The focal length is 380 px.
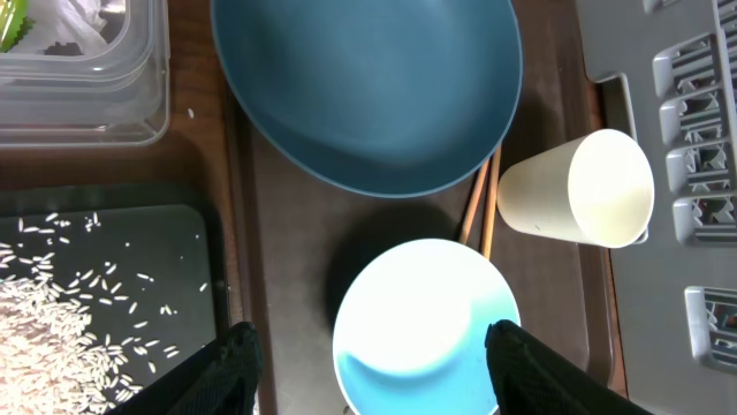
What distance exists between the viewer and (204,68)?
0.769 ft

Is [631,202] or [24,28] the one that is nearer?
[24,28]

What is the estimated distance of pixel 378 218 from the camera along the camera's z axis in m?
0.268

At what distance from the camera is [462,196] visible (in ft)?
0.961

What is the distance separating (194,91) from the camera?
0.231m

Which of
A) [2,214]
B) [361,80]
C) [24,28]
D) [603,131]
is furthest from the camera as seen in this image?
[361,80]

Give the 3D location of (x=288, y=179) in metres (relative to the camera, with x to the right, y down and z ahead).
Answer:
(-0.055, -0.019, 0.247)

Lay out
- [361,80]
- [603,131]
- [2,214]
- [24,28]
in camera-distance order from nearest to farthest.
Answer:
1. [24,28]
2. [2,214]
3. [603,131]
4. [361,80]

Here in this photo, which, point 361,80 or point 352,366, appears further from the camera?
point 361,80

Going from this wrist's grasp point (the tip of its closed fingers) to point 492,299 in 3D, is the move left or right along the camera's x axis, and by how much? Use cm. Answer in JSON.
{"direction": "right", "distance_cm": 8.1}

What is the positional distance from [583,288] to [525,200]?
130 millimetres

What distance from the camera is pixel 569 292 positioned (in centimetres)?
32.7

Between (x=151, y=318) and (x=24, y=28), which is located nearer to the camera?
(x=24, y=28)

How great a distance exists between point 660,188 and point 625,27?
0.139 m

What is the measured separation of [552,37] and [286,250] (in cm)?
30.2

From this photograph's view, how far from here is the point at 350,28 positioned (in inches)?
10.57

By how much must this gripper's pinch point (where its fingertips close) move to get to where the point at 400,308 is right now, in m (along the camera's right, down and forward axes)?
(0.021, 0.037, 0.169)

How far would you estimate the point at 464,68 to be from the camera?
0.934 feet

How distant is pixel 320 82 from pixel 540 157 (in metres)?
0.162

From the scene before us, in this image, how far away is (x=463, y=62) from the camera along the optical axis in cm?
28.5

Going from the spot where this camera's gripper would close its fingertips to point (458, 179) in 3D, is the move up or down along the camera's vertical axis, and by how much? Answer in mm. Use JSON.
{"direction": "up", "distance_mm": 52}

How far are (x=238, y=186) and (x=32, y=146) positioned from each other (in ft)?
0.354

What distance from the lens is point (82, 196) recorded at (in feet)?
0.678

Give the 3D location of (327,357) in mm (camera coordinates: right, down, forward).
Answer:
(-29, 100, 250)

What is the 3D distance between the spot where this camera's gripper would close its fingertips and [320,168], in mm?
137

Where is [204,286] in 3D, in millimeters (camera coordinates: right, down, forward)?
(-101, 47, 226)

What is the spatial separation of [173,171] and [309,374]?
154 millimetres
